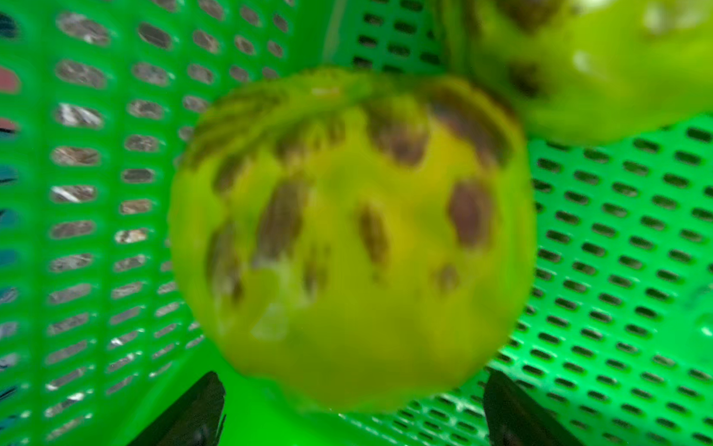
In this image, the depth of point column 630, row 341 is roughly 10.1 cm.
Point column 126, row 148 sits 6.1 cm from the camera.
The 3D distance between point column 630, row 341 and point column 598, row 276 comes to 2.4 cm.
